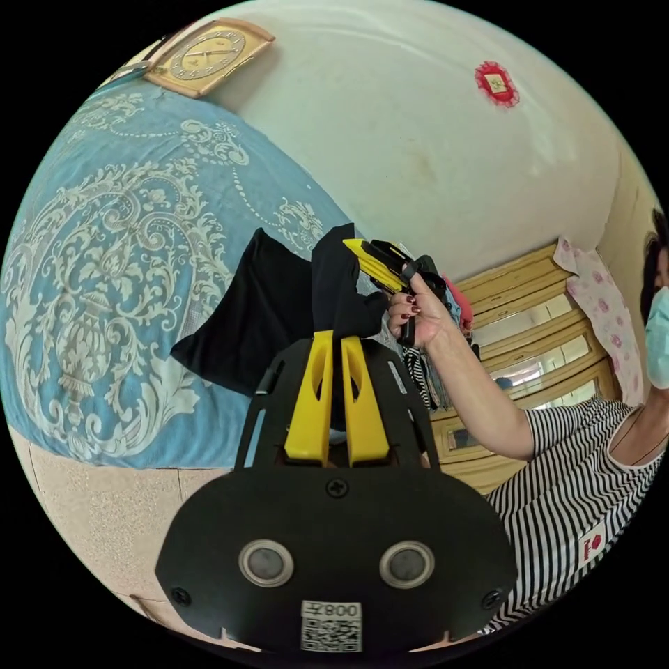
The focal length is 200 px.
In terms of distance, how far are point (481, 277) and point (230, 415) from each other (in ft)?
9.072

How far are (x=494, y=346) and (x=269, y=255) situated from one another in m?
2.368

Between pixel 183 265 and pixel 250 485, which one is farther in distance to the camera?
pixel 183 265

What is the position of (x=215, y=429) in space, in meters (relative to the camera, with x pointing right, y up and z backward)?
(-0.194, -0.143, -0.261)

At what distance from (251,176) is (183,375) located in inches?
28.60

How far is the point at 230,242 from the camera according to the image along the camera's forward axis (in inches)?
16.33

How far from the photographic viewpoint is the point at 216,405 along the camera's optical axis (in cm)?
27.9

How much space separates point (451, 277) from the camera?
6.957 ft

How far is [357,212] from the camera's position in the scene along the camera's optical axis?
1305 mm

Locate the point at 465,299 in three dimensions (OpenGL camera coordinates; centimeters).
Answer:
(126.9, 40.4, -167.1)

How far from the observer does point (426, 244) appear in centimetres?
164.9

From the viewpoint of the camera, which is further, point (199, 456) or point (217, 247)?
point (217, 247)

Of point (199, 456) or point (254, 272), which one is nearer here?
point (199, 456)

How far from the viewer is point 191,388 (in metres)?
0.256

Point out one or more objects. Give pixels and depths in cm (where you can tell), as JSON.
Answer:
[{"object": "clock", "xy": [210, 56]}, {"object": "shirt", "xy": [244, 327], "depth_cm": 36.4}, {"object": "bedspread", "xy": [104, 279]}]

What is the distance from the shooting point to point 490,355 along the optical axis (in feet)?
5.878

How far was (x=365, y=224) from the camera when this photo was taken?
1411mm

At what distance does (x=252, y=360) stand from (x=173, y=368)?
0.148 m
